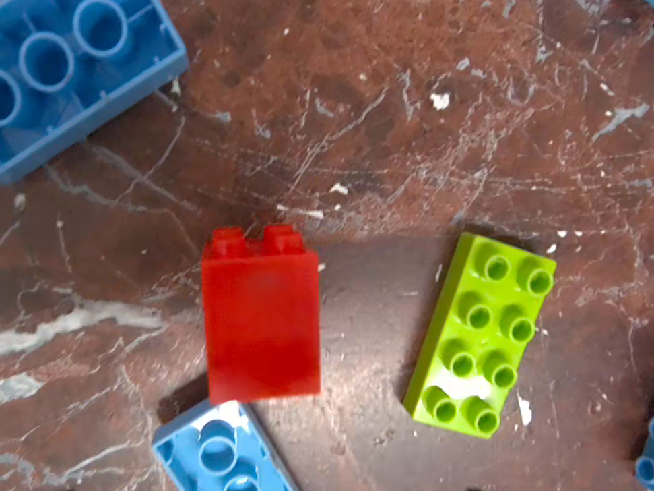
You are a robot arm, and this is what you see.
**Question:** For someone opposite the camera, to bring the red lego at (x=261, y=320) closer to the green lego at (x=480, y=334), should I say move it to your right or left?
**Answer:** left

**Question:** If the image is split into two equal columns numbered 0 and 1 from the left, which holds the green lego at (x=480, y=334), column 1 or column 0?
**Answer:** column 1

